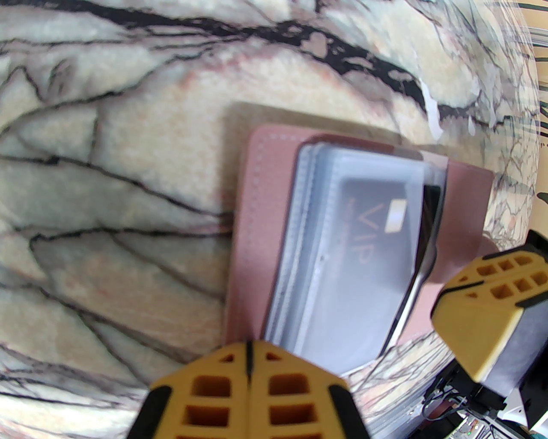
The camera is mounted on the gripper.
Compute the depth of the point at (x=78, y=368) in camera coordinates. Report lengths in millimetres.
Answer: Somewhere near 70 millimetres.
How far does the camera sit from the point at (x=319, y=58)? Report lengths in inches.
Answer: 3 inches or so.
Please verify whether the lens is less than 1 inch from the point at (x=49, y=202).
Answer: no
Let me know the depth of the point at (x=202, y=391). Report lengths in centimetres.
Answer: 7 centimetres, roughly.
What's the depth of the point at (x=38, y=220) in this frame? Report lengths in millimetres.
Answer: That's 56 millimetres.
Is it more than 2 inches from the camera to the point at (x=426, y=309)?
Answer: yes
